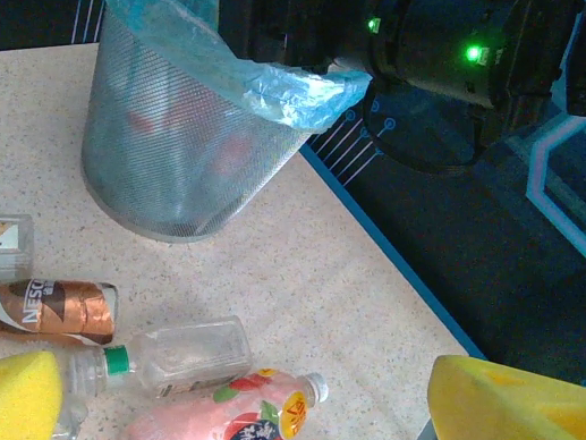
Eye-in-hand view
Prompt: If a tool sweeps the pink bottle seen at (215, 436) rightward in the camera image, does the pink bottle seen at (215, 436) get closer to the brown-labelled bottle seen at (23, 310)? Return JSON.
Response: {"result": "no"}

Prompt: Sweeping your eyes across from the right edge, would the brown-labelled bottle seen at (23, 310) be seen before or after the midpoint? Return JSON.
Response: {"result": "after"}

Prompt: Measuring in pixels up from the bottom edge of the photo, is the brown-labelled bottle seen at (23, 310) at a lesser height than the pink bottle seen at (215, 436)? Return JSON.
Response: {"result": "no"}

